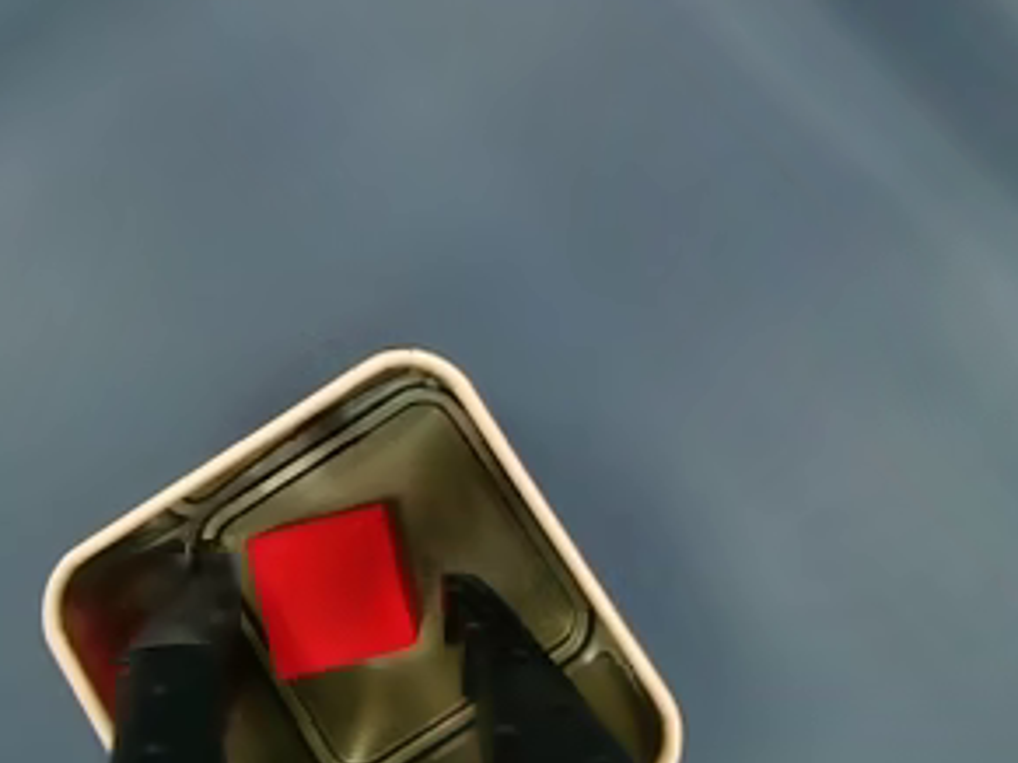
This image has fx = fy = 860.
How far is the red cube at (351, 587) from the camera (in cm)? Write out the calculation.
True size ≈ 2.7 cm
Opposite edges: (261, 611), (406, 573)
Size in the image = sqrt((406 - 261)^2 + (611 - 573)^2) = 150 px
Depth = focal length * true size / size in the image = 860 * 2.7 / 150 = 15.5 cm
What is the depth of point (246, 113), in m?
0.201
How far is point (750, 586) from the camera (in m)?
0.179
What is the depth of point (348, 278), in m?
0.194
